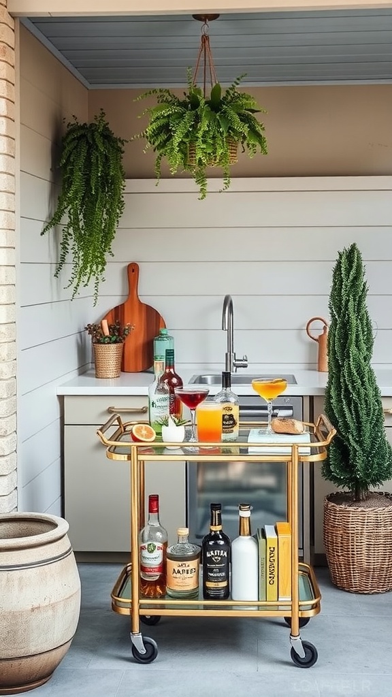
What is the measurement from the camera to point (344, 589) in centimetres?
369

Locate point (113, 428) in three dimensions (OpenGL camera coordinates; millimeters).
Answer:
(-386, -373, -4020)

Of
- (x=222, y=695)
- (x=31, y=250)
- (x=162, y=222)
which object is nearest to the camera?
(x=222, y=695)

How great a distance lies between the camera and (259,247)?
456 cm

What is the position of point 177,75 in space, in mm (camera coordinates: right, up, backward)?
(-96, 1400, -4426)

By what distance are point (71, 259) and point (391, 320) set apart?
5.56 ft

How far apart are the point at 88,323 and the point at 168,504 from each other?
1182 millimetres

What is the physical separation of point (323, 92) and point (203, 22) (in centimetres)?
120

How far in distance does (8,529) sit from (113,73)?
2462 mm

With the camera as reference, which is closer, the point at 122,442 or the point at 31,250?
the point at 122,442

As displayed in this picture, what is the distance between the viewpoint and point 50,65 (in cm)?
386

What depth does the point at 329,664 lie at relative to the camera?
2.95m

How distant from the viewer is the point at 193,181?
14.9 feet

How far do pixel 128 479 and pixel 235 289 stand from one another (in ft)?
4.03

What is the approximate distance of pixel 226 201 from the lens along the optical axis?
4.54 meters

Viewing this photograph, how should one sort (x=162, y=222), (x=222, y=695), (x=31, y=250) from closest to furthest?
(x=222, y=695) < (x=31, y=250) < (x=162, y=222)

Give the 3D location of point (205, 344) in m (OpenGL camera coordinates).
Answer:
(0.05, 0.02, -4.63)

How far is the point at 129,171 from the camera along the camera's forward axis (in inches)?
183

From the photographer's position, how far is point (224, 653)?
3037mm

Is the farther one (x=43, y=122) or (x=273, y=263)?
(x=273, y=263)

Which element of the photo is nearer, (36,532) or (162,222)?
(36,532)

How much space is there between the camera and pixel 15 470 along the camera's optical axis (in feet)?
11.0

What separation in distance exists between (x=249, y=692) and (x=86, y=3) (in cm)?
247
